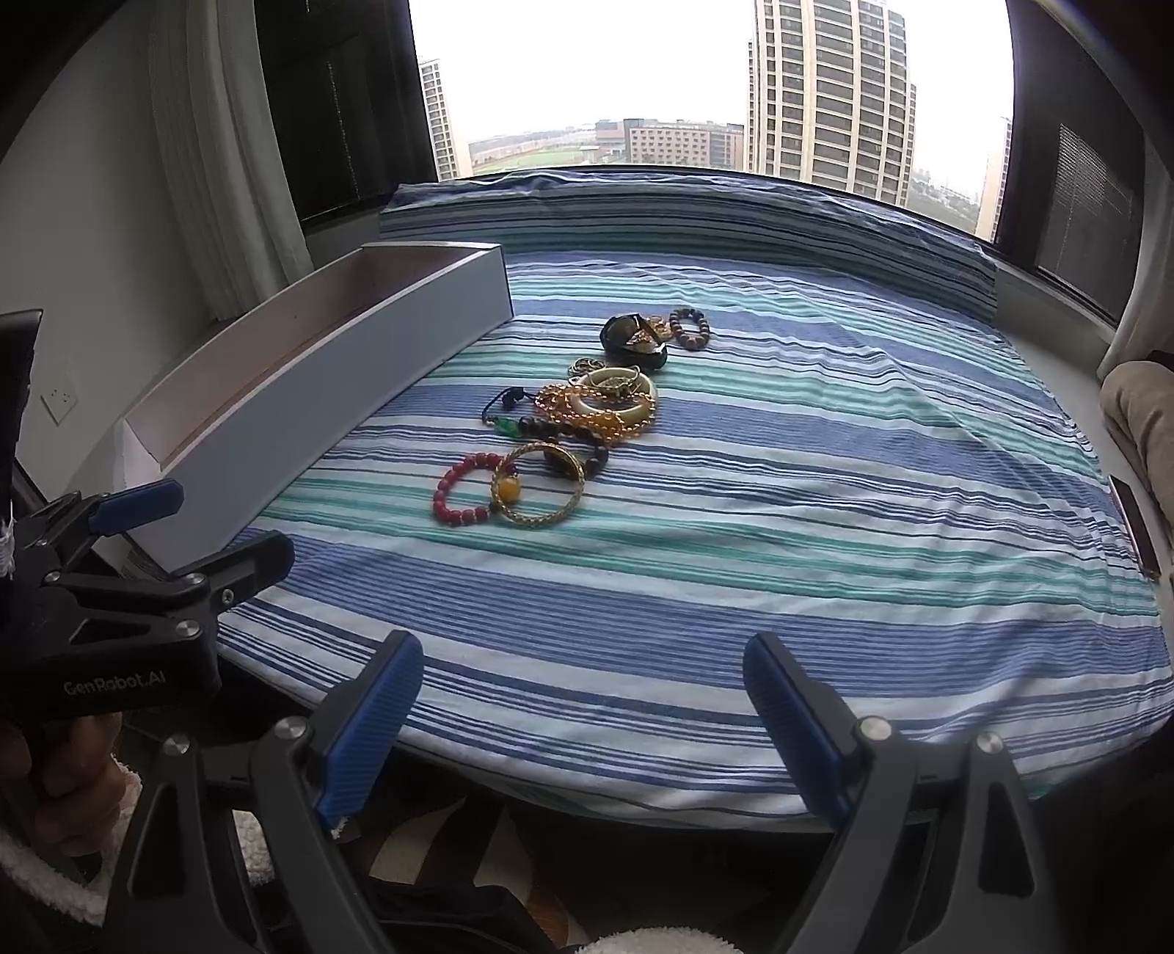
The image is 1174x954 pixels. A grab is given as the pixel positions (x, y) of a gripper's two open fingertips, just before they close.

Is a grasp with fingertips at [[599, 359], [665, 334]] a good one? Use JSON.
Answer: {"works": true}

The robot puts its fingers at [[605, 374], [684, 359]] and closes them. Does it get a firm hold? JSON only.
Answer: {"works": false, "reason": "slips"}

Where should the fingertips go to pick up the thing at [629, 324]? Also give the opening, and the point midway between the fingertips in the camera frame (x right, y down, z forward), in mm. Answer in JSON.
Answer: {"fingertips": [[591, 348], [672, 349]], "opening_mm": 84, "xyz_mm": [52, -162, 441]}

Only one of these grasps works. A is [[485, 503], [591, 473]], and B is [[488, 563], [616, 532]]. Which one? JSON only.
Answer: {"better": "A", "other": "misses"}

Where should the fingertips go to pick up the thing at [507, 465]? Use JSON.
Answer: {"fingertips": [[480, 499], [597, 473]]}

